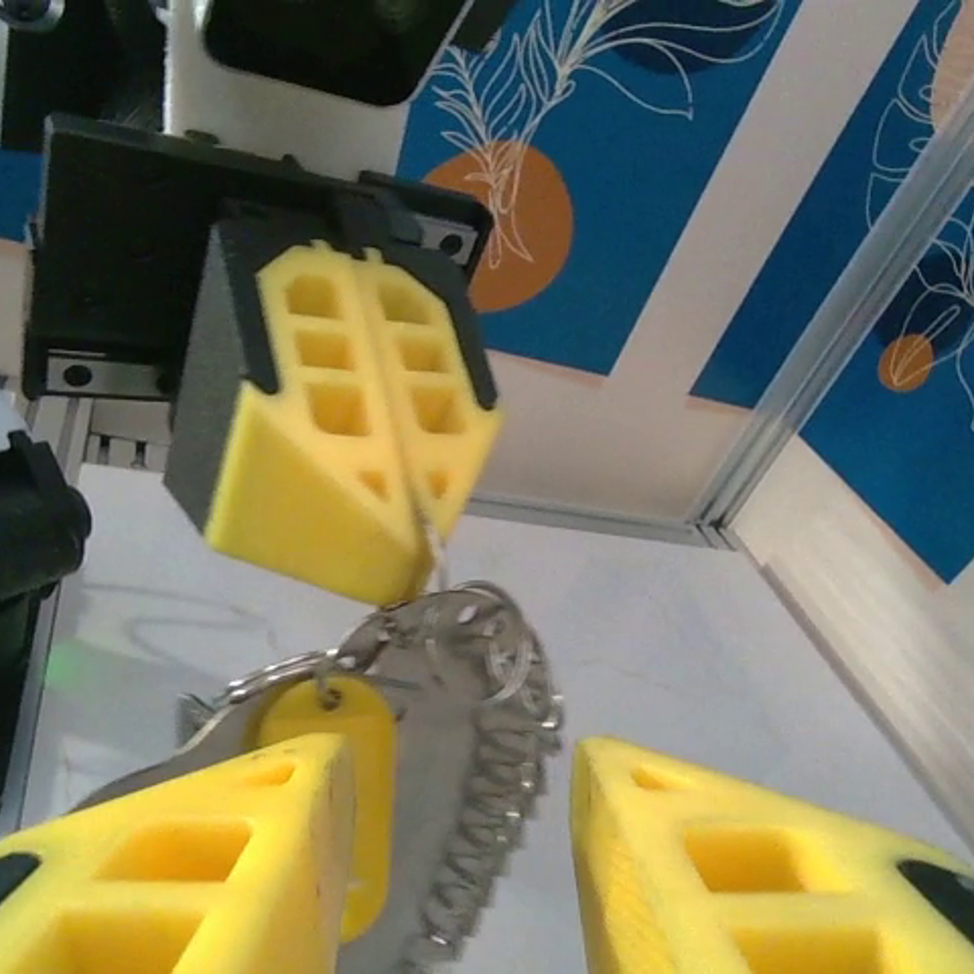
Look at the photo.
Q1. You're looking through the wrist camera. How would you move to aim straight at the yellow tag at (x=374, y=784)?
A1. 1.4 cm to the left, then 3.0 cm down

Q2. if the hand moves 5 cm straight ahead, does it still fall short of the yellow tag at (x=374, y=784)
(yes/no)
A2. no

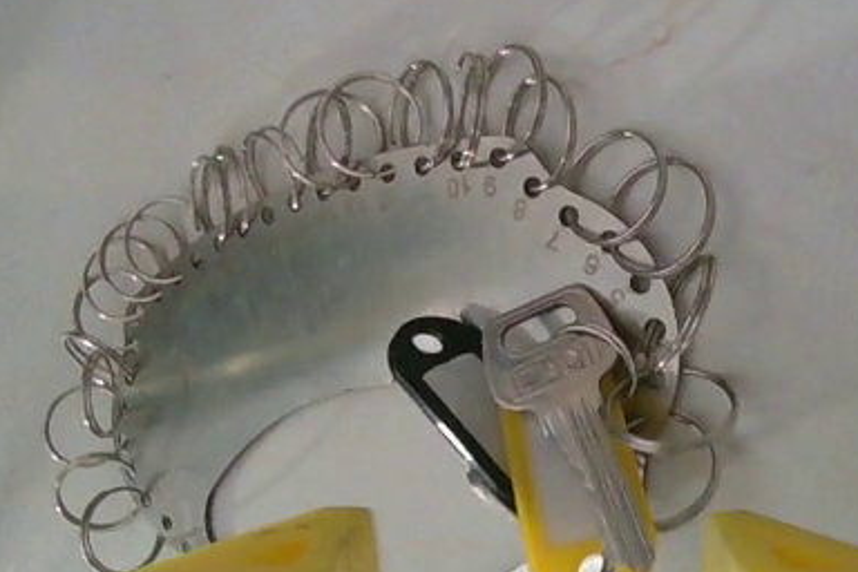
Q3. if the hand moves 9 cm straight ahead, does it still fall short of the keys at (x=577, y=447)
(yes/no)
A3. no

